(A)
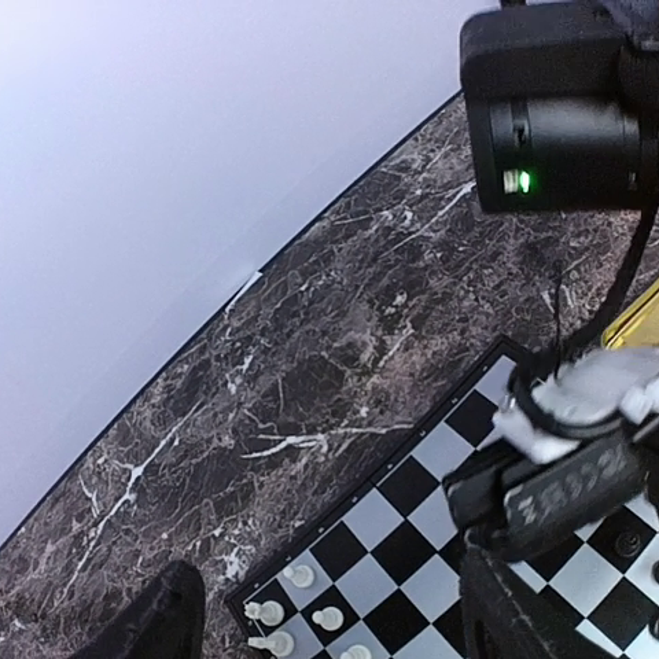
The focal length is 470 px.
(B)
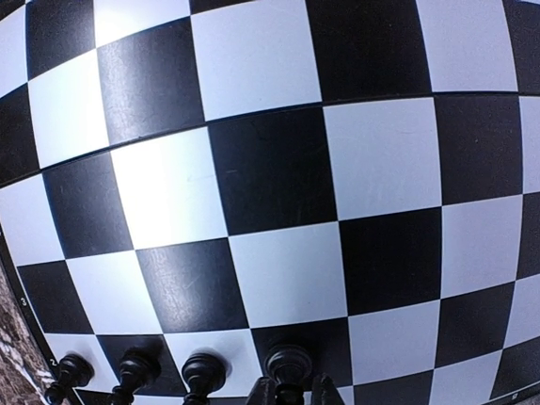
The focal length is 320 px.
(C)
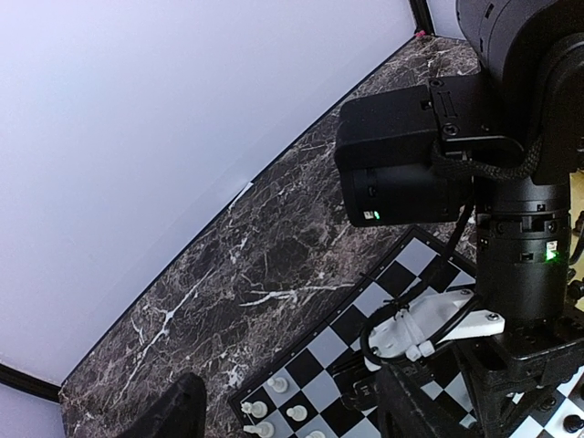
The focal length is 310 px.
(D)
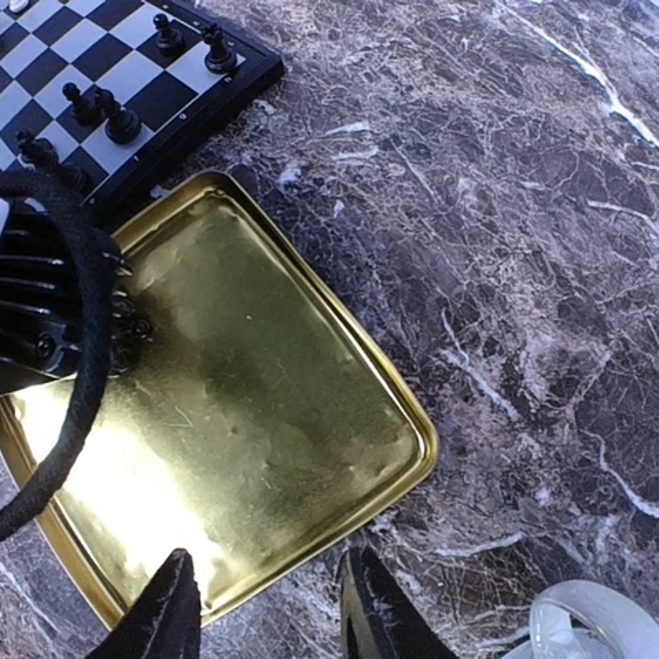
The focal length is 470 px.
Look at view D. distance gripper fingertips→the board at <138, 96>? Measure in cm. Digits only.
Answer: 23.7
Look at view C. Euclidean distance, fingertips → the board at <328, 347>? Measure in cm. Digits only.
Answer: 21.4
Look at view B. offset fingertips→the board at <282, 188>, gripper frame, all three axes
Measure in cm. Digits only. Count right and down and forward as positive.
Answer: (-0.3, -5.9, +2.1)
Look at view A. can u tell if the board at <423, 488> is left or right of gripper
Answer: right
